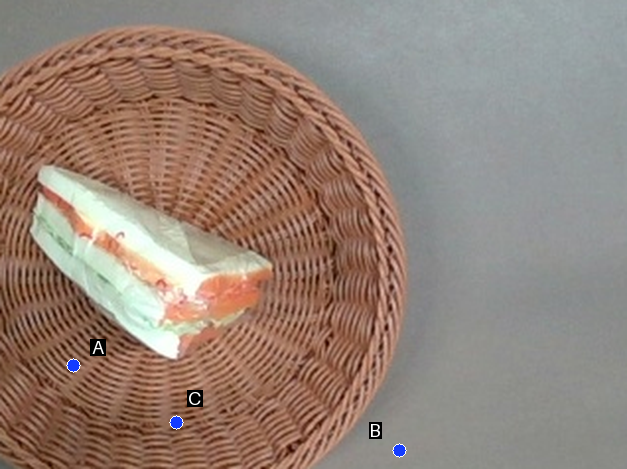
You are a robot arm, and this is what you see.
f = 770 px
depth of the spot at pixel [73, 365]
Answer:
About 18.9 in
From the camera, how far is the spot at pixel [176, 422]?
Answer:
About 19.4 in
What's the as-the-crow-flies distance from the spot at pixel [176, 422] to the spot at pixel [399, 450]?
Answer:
About 6.1 in
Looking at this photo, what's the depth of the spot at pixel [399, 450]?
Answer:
About 20.7 in
